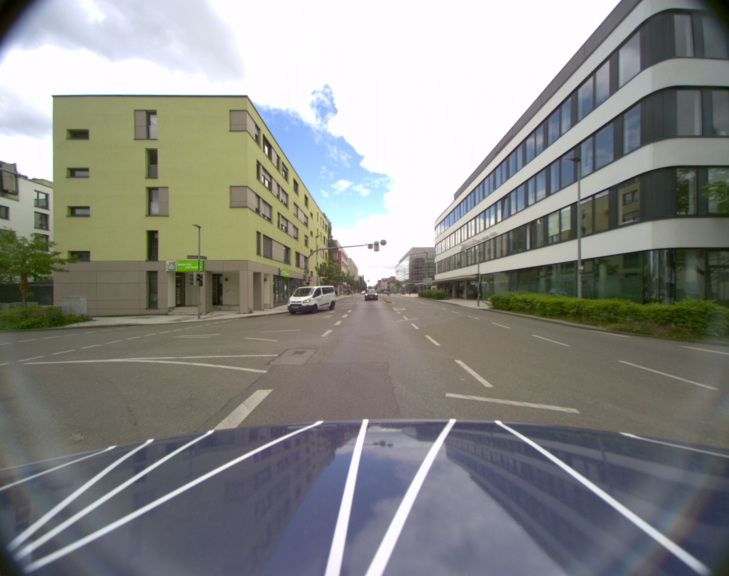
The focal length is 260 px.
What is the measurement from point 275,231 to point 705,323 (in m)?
26.2

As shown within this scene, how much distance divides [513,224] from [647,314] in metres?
16.7

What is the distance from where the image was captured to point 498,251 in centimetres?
2725

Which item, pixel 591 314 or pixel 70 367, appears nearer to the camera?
pixel 70 367

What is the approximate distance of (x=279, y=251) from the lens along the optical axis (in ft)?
85.0

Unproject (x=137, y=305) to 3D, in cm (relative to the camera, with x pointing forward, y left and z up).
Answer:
(1919, 1678, -131)

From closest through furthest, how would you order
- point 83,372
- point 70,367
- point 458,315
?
point 83,372
point 70,367
point 458,315

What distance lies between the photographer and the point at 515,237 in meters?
25.9

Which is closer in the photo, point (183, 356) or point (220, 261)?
point (183, 356)

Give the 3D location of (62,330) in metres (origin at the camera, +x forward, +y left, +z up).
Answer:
(13.65, 15.87, -2.22)

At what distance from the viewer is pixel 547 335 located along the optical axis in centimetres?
894

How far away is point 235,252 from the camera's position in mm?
19120

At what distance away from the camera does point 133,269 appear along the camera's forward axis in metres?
19.2

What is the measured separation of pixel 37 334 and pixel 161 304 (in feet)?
21.8

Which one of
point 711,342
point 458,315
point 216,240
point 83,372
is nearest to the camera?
point 83,372

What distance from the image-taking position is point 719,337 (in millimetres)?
8075

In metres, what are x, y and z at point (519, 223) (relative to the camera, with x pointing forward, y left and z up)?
(22.84, -13.83, 5.76)

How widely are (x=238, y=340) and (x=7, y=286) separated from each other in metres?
24.7

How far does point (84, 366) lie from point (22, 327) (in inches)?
509

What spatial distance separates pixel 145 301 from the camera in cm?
1923

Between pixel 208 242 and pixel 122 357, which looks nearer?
pixel 122 357

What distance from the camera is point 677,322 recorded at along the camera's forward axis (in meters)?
8.39

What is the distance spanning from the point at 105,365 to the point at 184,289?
17.2 meters
